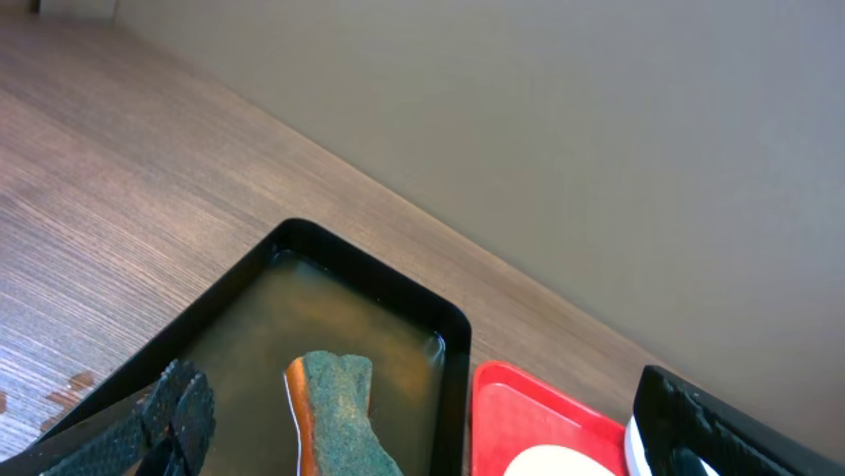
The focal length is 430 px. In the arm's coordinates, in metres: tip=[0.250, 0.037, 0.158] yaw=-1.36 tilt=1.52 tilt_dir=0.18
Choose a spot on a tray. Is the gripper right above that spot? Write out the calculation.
Tray: at (309, 296)
Spot straight below the gripper: below the picture
Offset right in the picture ≈ -0.010 m
Offset up in the picture ≈ 0.224 m
Picture right, in the arm's axes = (cos(yaw), sin(yaw)) = (cos(-1.36), sin(-1.36)) = (0.209, -0.978)
Picture up, in the arm's axes = (-sin(yaw), cos(yaw)) = (0.978, 0.209)
Move = offset right × picture right + offset up × picture up = -0.010 × (0.209, -0.978) + 0.224 × (0.978, 0.209) = (0.217, 0.057) m
Goal = tip + move = (0.250, 0.037) + (0.217, 0.057) = (0.467, 0.094) m
Distance to move = √(0.217² + 0.057²) = 0.224 m
Lined up (within 0.02 m)? 0.224 ≥ 0.02, so no
